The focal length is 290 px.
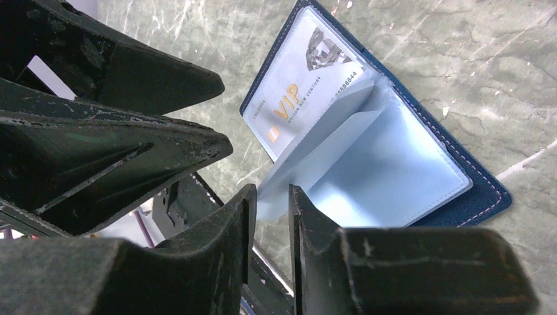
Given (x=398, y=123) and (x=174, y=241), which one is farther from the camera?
(x=398, y=123)

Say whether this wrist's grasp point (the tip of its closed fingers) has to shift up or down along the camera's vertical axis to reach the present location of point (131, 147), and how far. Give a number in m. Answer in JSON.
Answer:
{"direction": "up", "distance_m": 0.022}

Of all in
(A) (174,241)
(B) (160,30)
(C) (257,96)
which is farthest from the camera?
(B) (160,30)

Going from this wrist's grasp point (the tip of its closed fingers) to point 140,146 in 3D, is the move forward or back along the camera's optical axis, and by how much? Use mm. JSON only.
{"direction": "back", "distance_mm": 31}

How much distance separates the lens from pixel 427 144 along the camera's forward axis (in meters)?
0.137

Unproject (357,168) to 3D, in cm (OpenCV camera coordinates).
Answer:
(4.3, 0.7, 16.4)

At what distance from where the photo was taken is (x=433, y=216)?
0.458 ft

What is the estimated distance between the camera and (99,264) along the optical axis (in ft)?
0.103

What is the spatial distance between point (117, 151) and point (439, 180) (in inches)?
5.54

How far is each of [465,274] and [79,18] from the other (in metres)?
0.178

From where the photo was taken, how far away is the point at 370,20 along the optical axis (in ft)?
0.510

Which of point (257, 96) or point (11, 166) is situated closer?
point (11, 166)

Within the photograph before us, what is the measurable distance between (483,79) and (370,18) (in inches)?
2.61

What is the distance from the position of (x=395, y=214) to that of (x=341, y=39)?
0.099 metres

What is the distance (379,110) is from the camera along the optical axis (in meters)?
0.149

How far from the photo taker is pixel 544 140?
11.1 cm

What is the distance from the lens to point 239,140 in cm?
25.1

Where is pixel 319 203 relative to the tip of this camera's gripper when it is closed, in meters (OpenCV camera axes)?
(0.030, 0.013, 0.042)

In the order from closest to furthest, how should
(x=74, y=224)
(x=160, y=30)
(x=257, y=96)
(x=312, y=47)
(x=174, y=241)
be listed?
(x=174, y=241) < (x=74, y=224) < (x=312, y=47) < (x=257, y=96) < (x=160, y=30)

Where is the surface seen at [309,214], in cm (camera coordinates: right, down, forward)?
(0.9, 2.0, 9.9)

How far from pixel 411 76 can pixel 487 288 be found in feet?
0.439

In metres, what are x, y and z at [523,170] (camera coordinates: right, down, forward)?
(0.100, 0.006, 0.117)

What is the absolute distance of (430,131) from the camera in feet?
0.451

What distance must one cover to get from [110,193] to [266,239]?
13.7cm

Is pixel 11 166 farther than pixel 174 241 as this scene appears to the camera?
Yes

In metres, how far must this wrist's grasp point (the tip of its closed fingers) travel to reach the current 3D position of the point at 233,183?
0.123

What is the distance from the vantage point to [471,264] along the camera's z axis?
3.1 cm
